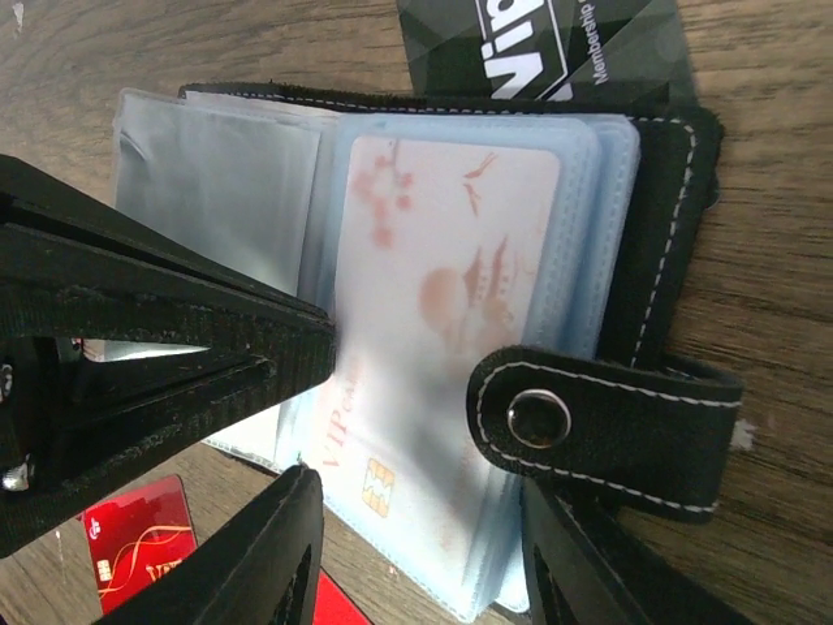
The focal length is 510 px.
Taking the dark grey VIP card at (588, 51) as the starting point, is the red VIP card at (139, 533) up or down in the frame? Down.
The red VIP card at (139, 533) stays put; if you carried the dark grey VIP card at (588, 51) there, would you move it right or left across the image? Left.
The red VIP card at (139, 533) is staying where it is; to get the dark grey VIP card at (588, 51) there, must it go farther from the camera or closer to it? Farther.
